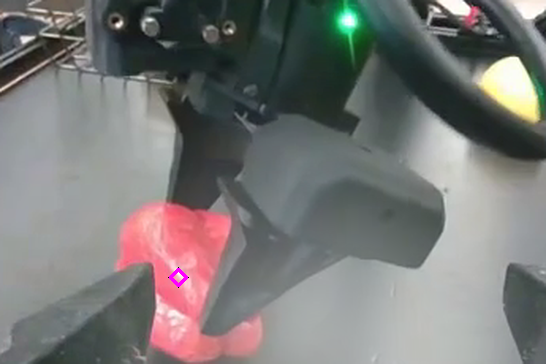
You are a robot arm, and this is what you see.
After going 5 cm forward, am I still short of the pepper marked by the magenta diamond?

yes

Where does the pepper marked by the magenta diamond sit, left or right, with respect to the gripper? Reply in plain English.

To grasp the pepper marked by the magenta diamond, the jaws have to slide left.

